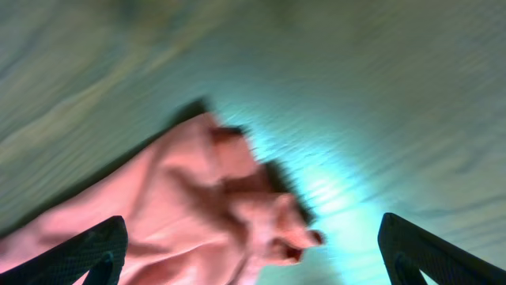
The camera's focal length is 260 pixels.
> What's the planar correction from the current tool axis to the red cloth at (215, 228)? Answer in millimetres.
25 millimetres to the left, 60 millimetres down.
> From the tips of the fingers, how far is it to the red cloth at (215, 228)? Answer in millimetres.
Around 93 millimetres.
